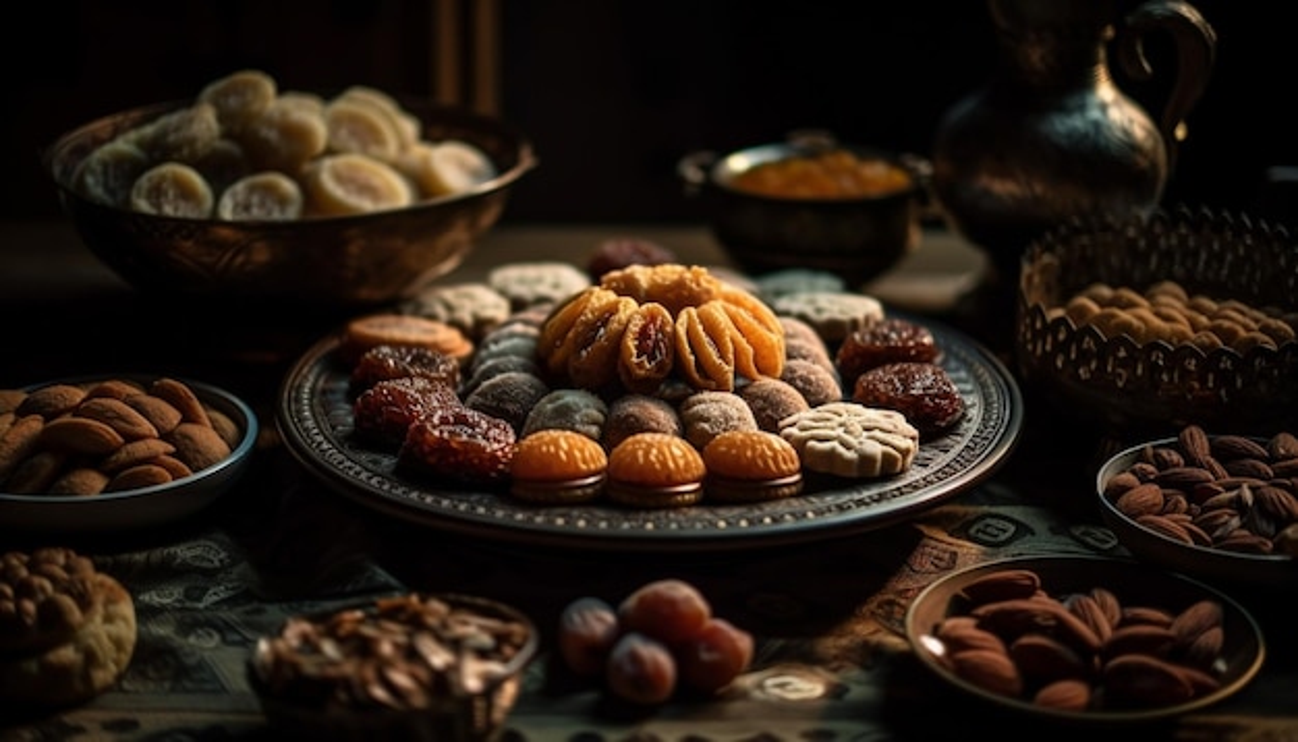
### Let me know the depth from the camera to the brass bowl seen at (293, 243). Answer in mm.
Looks like 1231 millimeters.

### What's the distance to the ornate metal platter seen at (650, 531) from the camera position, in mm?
It's roughly 1015 millimeters from the lens.

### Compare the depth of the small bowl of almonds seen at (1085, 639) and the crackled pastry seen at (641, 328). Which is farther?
The crackled pastry sits farther back.

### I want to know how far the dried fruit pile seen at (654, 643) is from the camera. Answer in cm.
Approximately 96.7 centimeters.

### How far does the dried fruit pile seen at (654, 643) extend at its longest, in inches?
3.1 inches.

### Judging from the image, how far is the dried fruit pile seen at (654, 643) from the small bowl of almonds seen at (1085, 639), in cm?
Just about 17.4 centimeters.

